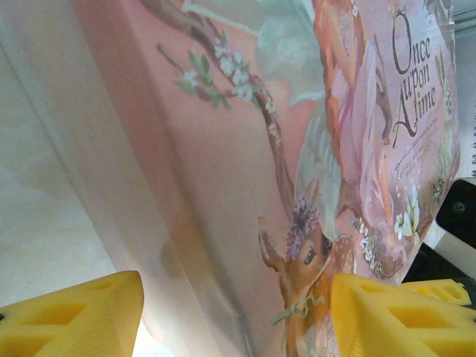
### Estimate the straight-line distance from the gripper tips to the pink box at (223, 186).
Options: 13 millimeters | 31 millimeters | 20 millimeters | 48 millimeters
48 millimeters

